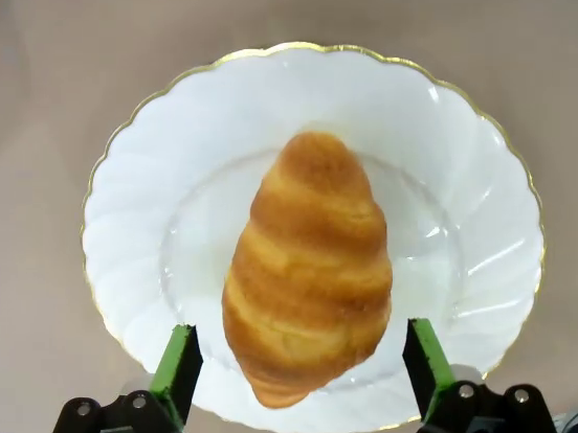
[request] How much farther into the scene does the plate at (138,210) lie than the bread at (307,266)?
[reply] By about 3.4cm.
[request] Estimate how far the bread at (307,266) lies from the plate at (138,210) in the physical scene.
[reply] That's roughly 8.1cm.
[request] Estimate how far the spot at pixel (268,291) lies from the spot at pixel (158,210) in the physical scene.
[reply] Close to 6.3cm.
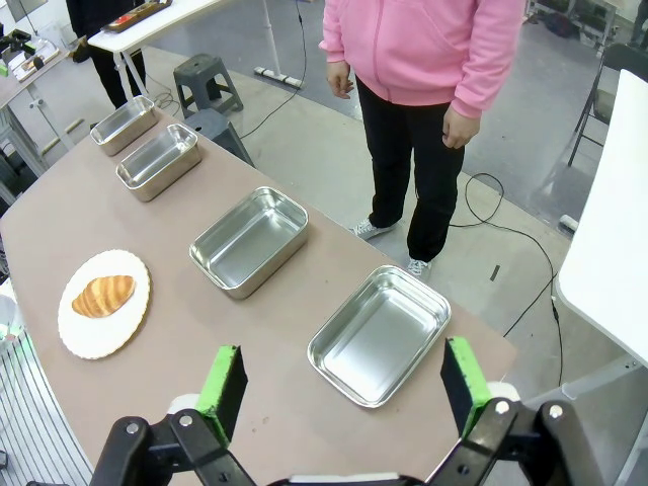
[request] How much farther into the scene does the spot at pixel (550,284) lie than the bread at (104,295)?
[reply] By about 88.4cm.
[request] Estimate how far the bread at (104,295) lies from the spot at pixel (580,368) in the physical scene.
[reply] That's roughly 165.9cm.
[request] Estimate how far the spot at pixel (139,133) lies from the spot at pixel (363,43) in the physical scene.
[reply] Close to 61.6cm.
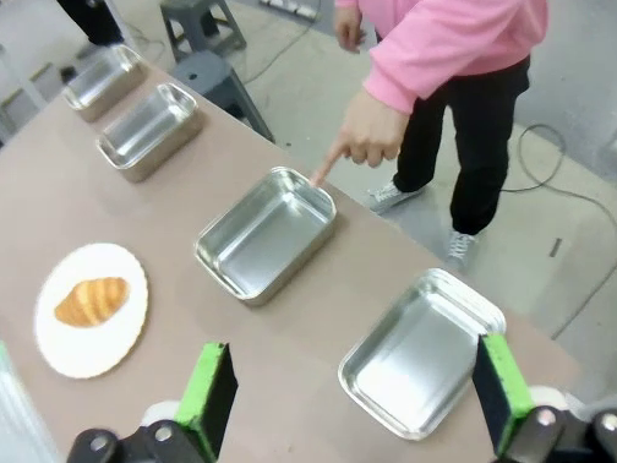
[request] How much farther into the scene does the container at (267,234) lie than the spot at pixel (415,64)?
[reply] By about 12.8cm.
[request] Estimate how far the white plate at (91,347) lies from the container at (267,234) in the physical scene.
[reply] That's roughly 32.1cm.
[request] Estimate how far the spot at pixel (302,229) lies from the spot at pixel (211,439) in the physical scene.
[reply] Close to 53.0cm.
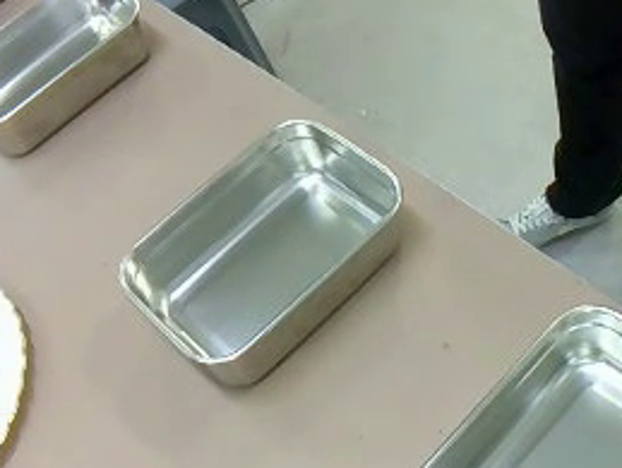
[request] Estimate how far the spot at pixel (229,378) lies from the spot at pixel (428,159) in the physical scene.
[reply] That's roughly 135.9cm.
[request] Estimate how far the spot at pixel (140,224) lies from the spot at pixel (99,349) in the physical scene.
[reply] Close to 11.2cm.
